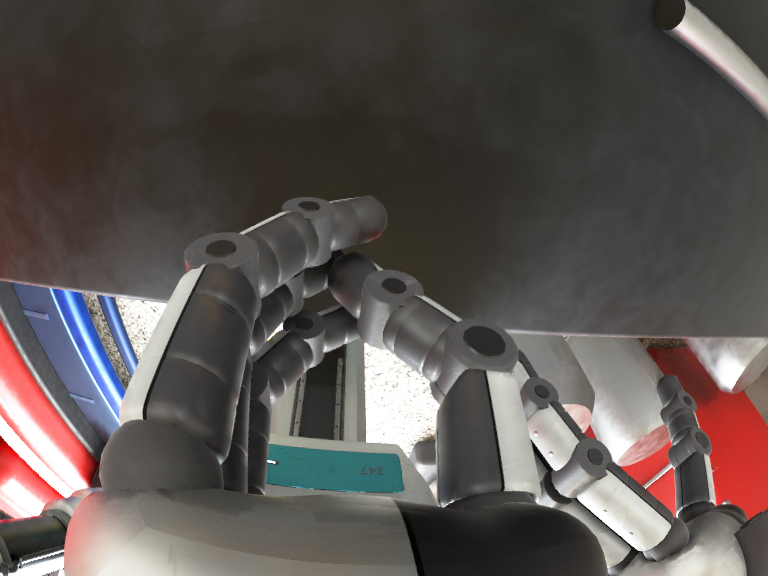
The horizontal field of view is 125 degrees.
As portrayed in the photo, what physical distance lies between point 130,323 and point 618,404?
228.6 cm

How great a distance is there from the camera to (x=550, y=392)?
12.5cm

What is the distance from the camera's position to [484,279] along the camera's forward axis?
0.355 metres

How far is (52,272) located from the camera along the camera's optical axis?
1.029 feet

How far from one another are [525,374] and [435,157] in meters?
0.208

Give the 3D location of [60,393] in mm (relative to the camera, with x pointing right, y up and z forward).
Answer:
(-1617, -527, 1181)

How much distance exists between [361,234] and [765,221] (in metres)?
0.660

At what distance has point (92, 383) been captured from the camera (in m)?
1.206

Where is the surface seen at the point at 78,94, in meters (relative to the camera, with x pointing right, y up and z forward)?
(-0.290, 0.184, 0.209)

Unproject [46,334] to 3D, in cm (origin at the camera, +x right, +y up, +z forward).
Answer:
(-147.5, -20.3, 103.1)

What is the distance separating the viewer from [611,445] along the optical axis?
117.9cm

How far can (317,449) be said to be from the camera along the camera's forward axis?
1.581ft

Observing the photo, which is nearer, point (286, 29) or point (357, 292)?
point (357, 292)

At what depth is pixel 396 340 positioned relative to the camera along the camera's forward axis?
0.340ft

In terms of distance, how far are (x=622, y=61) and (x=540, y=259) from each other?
0.727 ft

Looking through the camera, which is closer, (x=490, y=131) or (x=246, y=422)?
(x=246, y=422)

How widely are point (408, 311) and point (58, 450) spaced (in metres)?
2.157

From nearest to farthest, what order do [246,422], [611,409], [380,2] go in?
[246,422], [380,2], [611,409]

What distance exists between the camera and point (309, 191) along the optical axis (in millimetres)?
293

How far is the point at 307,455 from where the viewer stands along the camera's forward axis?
0.466 m

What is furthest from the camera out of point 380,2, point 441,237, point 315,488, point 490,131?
point 315,488

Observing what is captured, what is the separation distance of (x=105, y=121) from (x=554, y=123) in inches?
16.19

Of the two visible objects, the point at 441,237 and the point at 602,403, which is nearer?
the point at 441,237
